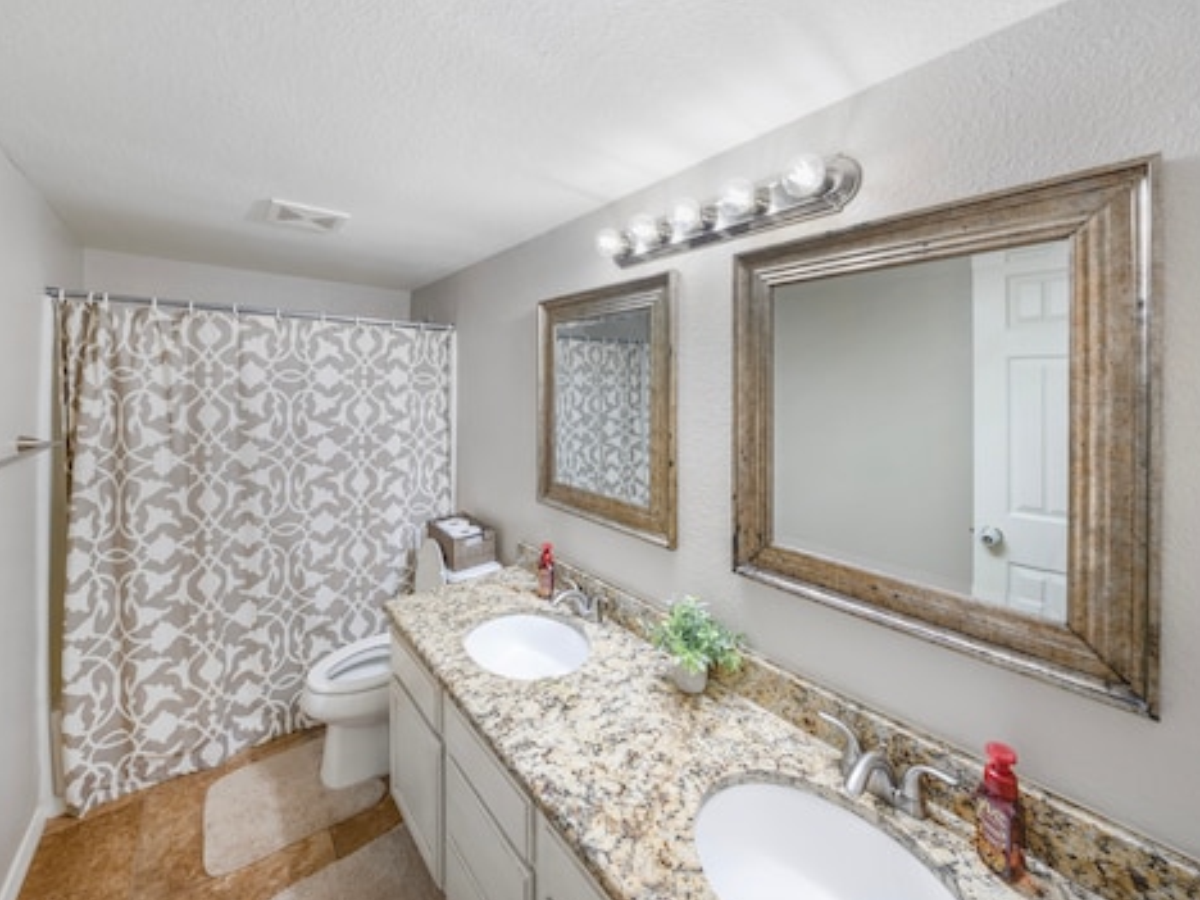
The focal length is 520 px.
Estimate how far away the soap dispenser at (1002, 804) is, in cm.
82.7
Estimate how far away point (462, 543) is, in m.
2.238
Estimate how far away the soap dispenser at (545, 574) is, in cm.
183.7
